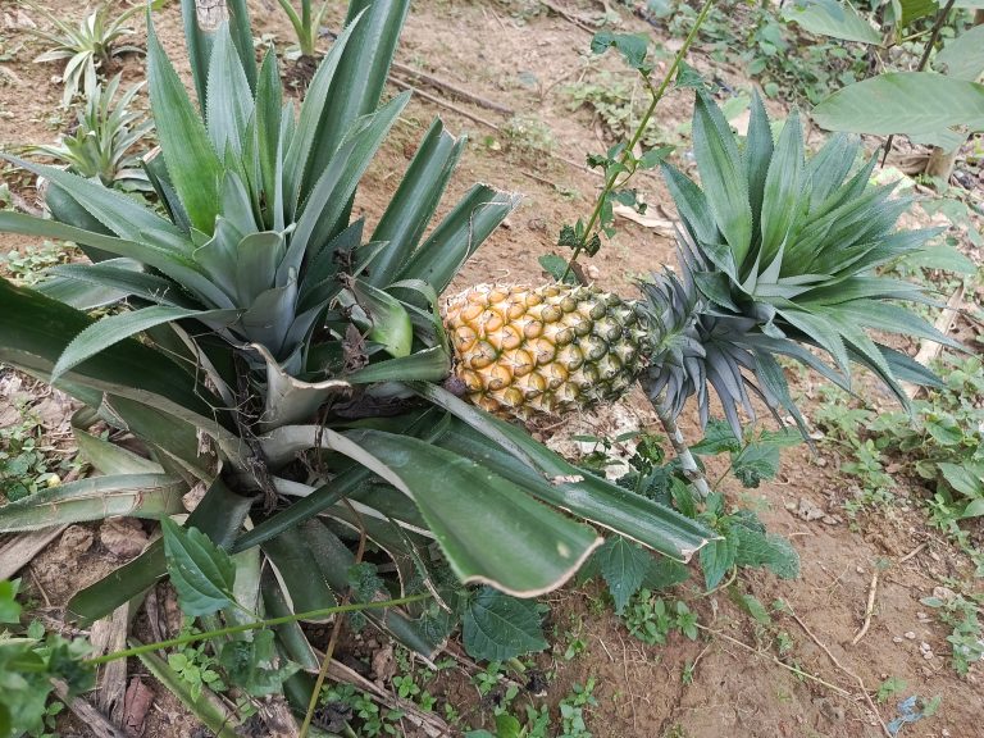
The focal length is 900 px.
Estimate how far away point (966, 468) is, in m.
1.10
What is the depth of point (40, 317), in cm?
56.4
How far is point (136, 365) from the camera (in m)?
0.62
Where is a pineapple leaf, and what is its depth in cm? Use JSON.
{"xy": [564, 479], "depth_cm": 59.4}
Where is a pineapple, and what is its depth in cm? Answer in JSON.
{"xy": [721, 295], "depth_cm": 74.6}
